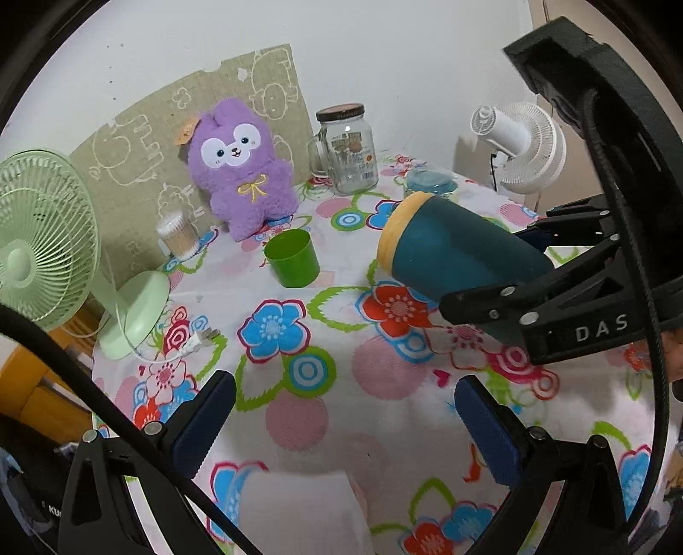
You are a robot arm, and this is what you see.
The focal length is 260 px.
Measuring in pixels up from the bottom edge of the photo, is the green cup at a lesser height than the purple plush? yes
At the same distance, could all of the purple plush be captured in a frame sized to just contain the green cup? no
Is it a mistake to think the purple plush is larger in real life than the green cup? no
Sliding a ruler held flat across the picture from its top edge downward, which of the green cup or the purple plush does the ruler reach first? the purple plush
